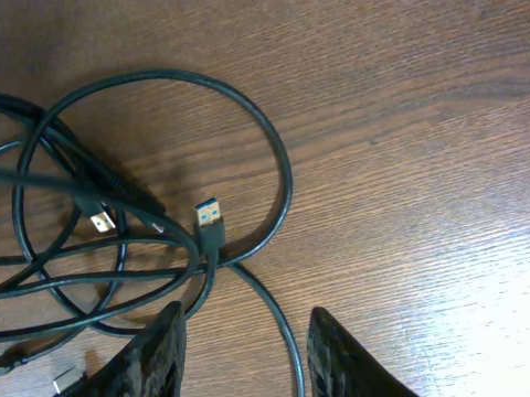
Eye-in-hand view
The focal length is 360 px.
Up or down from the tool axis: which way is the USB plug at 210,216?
down
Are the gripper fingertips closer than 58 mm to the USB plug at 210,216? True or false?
false
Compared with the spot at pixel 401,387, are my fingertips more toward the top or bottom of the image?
top
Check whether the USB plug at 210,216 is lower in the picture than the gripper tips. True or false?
false
